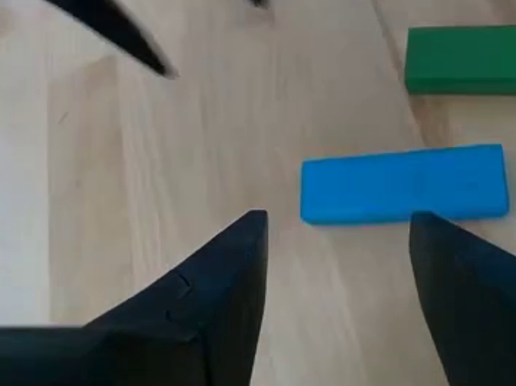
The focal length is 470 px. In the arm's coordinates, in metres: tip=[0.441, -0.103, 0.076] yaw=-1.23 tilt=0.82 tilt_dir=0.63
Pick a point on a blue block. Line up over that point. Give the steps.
Blue block: pixel (370, 188)
Where the gripper would land: (384, 292)
Error right in the picture ≈ 0.000 m
Error up in the picture ≈ 0.036 m
Picture right, in the arm's axes = (cos(yaw), sin(yaw)) = (cos(-1.23), sin(-1.23)) = (0.334, -0.942)
Picture up, in the arm's axes = (-sin(yaw), cos(yaw)) = (0.942, 0.334)
Move = error right · picture right + error up · picture up = 0.000 · (0.334, -0.942) + 0.036 · (0.942, 0.334) = (0.034, 0.012) m
Target = tip + move = (0.441, -0.103) + (0.034, 0.012) = (0.475, -0.091) m
Distance to move = √(0.034² + 0.012²) = 0.036 m
Lined up already (within 0.02 m)? 0.036 ≥ 0.02, so no
